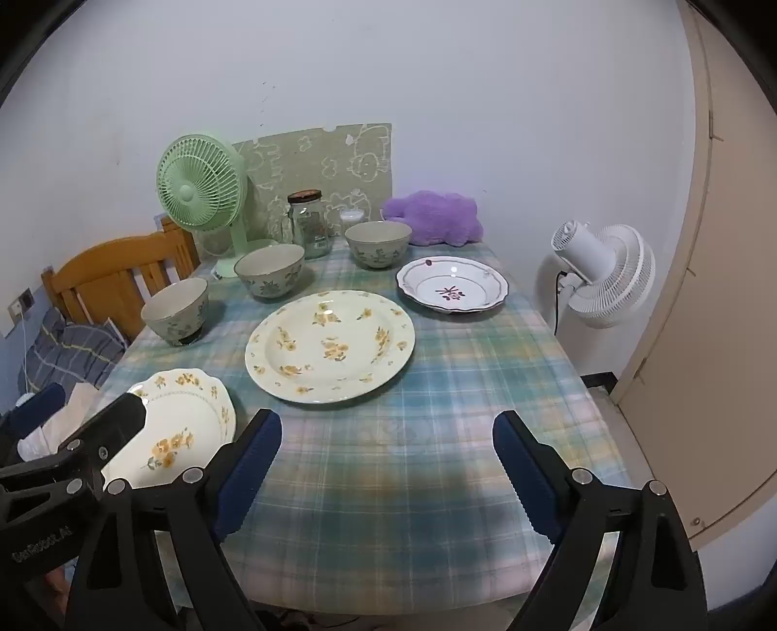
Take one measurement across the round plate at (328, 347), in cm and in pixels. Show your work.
Real size: about 20.0 cm
Opposite edges: (247, 370), (412, 324)
Apparent size = sqrt((412 - 247)^2 + (370 - 324)^2) = 171 px
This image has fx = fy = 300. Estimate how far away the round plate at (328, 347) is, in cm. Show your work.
Distance = focal length * real size / apparent size = 300 * 20.0 / 171 = 35.1 cm
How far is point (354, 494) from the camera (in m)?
0.23
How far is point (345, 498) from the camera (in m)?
0.23
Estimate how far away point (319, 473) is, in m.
0.25
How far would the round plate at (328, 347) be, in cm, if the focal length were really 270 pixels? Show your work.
Distance = focal length * real size / apparent size = 270 * 20.0 / 171 = 31.6 cm
